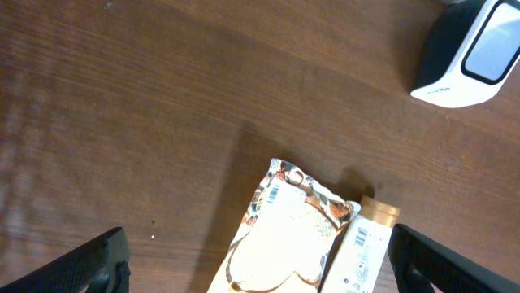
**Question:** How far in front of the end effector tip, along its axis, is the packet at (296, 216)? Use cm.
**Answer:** 17.1 cm or so.

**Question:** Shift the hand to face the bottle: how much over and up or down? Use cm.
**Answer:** Move 12.1 cm right and 19.6 cm down.

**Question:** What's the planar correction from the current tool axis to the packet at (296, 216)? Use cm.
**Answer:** Move 4.2 cm right and 13.7 cm down.

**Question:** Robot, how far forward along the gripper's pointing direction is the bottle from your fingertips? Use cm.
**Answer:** 15.9 cm.

